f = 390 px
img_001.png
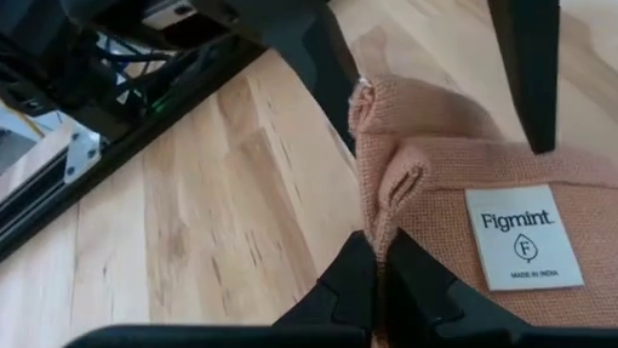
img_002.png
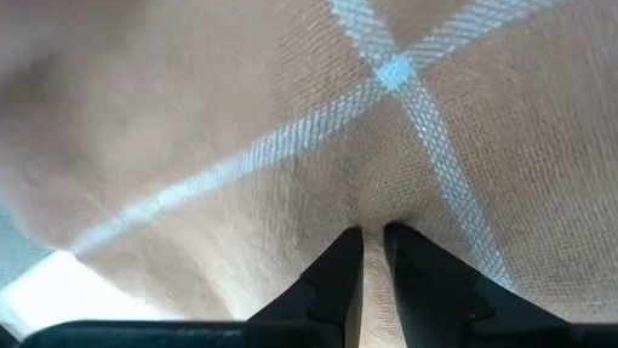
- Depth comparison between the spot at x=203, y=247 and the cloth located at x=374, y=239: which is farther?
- the spot at x=203, y=247
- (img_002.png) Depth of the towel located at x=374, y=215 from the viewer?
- 10.3 cm
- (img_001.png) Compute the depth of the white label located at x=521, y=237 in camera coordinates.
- 10.2 cm
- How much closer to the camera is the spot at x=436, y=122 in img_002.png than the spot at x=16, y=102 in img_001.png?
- 25.3 cm
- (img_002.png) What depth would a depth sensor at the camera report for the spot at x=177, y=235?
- 13.9 cm
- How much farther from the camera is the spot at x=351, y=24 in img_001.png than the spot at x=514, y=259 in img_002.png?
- 23.0 cm
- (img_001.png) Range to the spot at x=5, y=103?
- 34.2 cm
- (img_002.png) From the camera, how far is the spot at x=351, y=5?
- 8.4 cm
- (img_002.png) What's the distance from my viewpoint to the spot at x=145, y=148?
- 12.7 cm
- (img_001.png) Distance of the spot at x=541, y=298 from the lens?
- 9.5 cm
